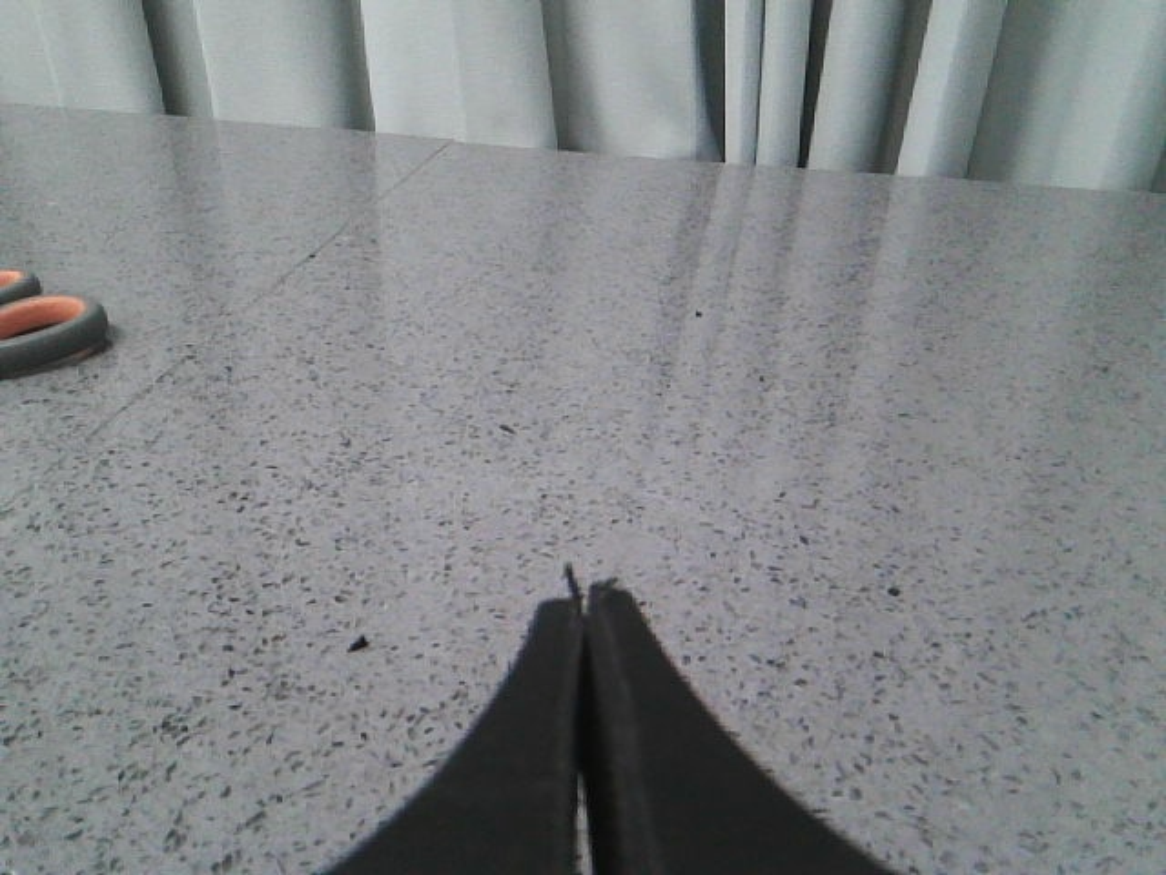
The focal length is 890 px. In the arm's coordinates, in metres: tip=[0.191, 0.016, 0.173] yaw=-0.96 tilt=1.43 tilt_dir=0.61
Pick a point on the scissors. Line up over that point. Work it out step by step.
Scissors: at (46, 329)
Where the gripper would land: below the picture
Error right in the picture ≈ -0.200 m
Error up in the picture ≈ 0.224 m
Picture right, in the arm's axes = (cos(yaw), sin(yaw)) = (cos(-0.96), sin(-0.96)) = (0.574, -0.819)
Picture up, in the arm's axes = (-sin(yaw), cos(yaw)) = (0.819, 0.574)
Move = error right × picture right + error up × picture up = -0.200 × (0.574, -0.819) + 0.224 × (0.819, 0.574) = (0.069, 0.292) m
New position = tip + move = (0.191, 0.016) + (0.069, 0.292) = (0.260, 0.308) m
Length of the move = √(0.069² + 0.292²) = 0.300 m
Lined up already (within 0.02 m)? 0.300 ≥ 0.02, so no
